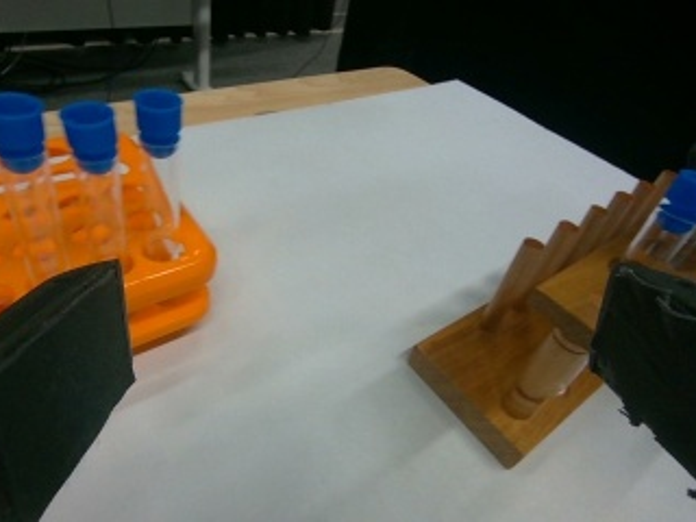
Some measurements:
distance from camera to pixel (x=533, y=405):
211 mm.
pixel (x=657, y=105) depth (from camera):
812 mm.
spatial distance pixel (x=29, y=375) to pixel (x=251, y=203):
266 mm.
pixel (x=29, y=375) z-depth:
58 mm.
distant one of pixel (x=148, y=242), pixel (x=251, y=203):
Pixel (x=251, y=203).
pixel (x=290, y=203) depth value:
326 mm.
